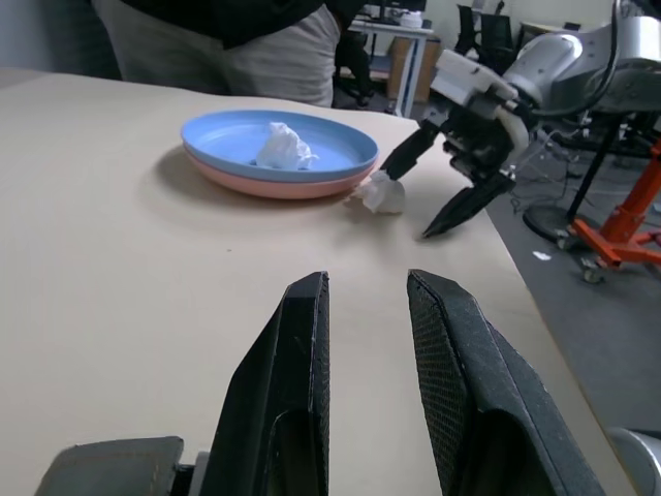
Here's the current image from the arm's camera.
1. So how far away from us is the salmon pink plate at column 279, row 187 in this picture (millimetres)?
343 mm
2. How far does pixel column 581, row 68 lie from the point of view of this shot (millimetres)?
328 mm
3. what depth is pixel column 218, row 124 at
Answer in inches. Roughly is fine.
17 in
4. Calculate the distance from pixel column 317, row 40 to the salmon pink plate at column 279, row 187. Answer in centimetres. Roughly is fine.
54 cm
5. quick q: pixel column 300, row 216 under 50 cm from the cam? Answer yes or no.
Yes
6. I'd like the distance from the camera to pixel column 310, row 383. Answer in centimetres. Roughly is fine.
6 cm
